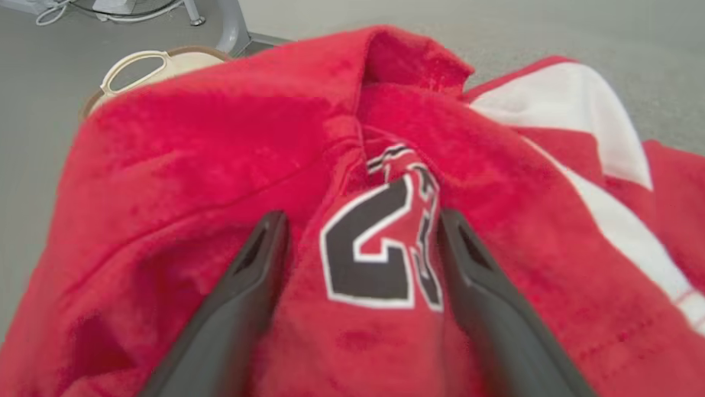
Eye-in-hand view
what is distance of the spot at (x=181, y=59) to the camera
approx. 67.9 centimeters
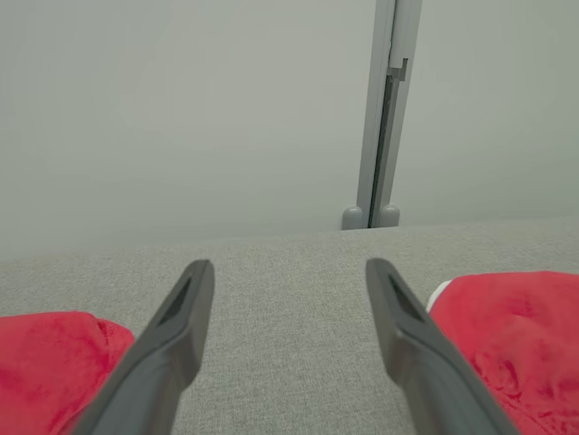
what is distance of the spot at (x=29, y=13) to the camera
approx. 54.4 centimeters
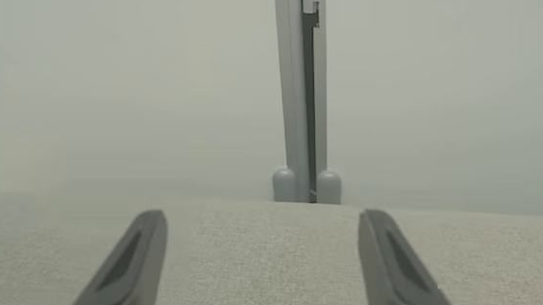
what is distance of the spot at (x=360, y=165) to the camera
approx. 76.1 centimeters
